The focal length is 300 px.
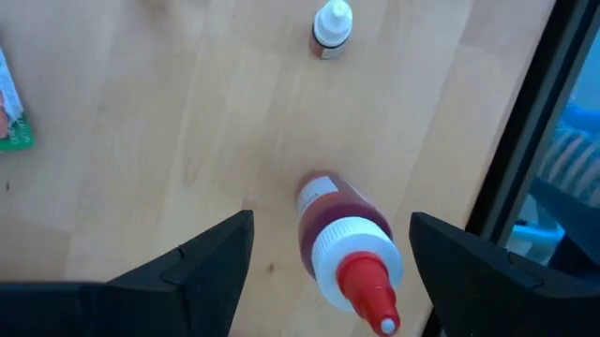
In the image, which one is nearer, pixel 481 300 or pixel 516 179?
pixel 481 300

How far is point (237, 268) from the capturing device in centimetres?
8.9

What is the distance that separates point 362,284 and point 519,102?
17.8cm

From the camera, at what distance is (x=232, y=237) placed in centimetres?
8.3

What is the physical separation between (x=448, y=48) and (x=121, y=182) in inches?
8.18

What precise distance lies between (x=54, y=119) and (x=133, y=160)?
0.157 ft

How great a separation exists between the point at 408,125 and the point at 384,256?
114 mm

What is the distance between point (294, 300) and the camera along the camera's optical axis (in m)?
0.195

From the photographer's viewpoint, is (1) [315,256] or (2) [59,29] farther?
(2) [59,29]

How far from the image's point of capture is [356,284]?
0.265ft

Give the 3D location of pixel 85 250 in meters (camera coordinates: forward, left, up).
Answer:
(0.182, 0.131, -0.048)

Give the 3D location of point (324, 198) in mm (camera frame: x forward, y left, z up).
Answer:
(120, -9, -11)

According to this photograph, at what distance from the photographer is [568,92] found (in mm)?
183

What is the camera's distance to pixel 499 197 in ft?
0.627

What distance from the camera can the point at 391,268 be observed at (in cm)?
9.0

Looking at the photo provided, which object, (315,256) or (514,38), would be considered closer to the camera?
(315,256)

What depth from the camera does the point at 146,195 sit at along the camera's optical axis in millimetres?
179

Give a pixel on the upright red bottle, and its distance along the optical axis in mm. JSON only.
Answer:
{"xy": [346, 245], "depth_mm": 91}
